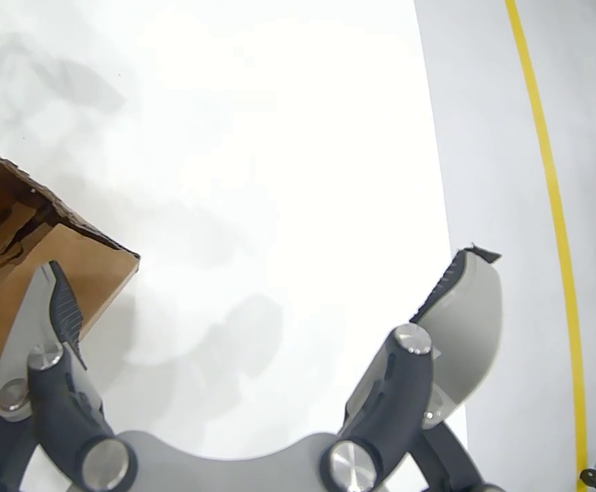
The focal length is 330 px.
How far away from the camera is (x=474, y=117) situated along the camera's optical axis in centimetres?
144.0

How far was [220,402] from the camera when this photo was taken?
0.212 meters

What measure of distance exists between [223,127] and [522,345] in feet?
4.990

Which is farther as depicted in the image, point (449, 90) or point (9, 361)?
point (449, 90)

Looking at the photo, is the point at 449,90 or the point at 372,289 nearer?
the point at 372,289

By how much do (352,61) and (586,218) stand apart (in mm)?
1974

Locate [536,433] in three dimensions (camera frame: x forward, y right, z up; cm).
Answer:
(134.9, 89.4, -70.8)

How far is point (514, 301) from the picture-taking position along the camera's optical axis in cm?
138.6

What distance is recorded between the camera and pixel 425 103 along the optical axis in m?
0.330

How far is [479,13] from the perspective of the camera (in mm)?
1585

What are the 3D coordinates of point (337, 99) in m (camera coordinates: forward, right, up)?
(0.285, 0.031, 0.124)

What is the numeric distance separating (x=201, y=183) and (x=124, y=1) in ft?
0.472

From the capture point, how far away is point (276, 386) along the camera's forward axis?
0.758 ft

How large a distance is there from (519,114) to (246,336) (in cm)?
183.7

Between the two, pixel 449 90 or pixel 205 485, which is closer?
pixel 205 485

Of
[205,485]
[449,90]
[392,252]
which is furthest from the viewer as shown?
[449,90]

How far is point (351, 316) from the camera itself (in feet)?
0.867

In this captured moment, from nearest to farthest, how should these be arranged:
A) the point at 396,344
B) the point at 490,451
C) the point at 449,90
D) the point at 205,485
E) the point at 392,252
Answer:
the point at 205,485 → the point at 396,344 → the point at 392,252 → the point at 490,451 → the point at 449,90

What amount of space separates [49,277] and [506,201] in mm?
1649

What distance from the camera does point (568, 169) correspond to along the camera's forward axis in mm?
1739

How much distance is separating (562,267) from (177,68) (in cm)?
185.1

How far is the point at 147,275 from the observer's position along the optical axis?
0.202 metres

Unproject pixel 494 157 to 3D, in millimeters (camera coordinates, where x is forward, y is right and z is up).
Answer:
(1463, 792, 361)
